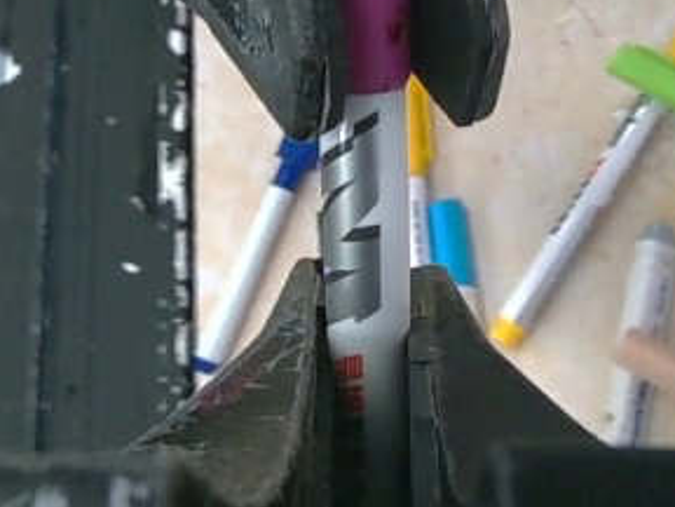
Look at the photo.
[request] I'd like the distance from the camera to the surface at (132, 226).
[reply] 36.7 centimetres
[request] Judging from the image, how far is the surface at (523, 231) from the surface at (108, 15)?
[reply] 20.8 centimetres
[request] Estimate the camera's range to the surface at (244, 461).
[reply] 7.7 centimetres
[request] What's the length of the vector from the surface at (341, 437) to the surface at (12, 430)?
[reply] 30.2 centimetres
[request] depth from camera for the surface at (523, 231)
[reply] 30.8 centimetres
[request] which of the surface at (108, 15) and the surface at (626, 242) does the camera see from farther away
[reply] The surface at (108, 15)
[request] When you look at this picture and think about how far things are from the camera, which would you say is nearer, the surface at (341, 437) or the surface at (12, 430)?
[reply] The surface at (341, 437)
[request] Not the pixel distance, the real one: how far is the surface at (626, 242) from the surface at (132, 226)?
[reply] 18.9 centimetres
